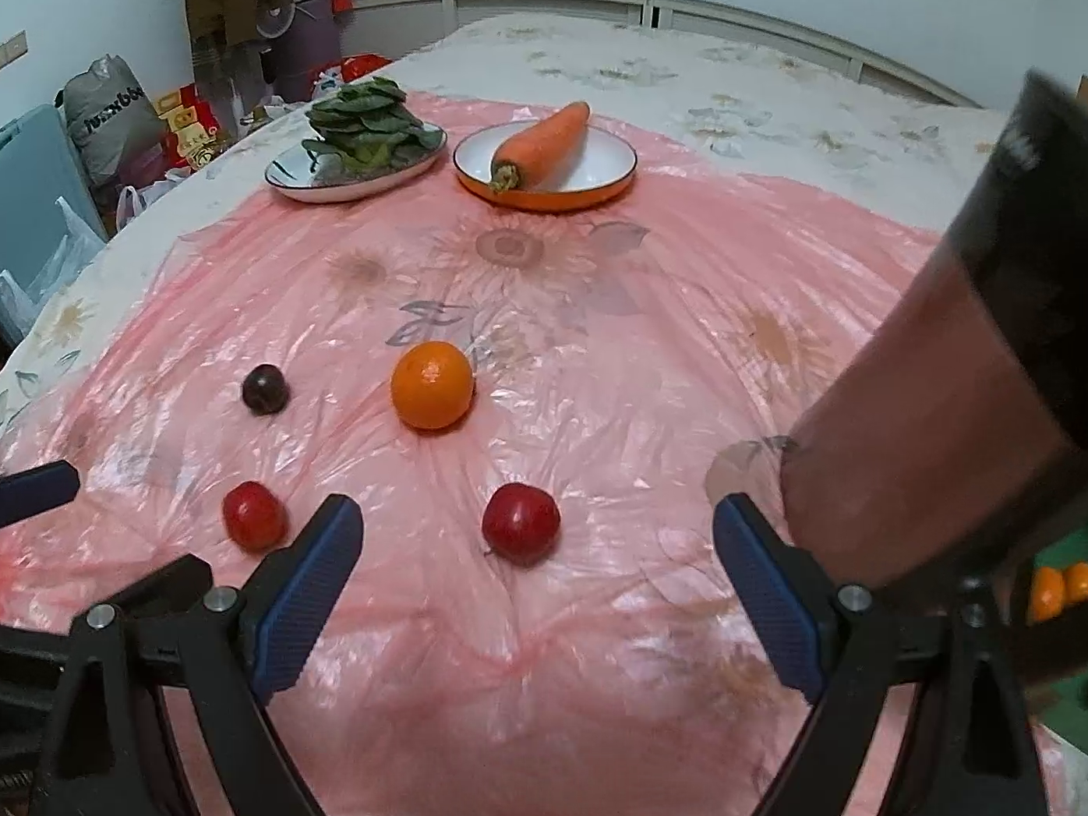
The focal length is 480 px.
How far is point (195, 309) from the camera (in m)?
0.28
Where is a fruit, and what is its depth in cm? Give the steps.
Location: (432, 382)
Opposite edges: (431, 341), (431, 430)
Span in pixels = 430 - 341 = 89 px
True span ≈ 4.4 cm
Distance from the camera = focal length · true span / span in pixels = 480 · 4.4 / 89 = 23.7 cm
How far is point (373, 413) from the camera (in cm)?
24.2
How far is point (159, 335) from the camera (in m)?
0.26
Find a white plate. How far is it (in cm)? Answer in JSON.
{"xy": [315, 192], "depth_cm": 37.4}
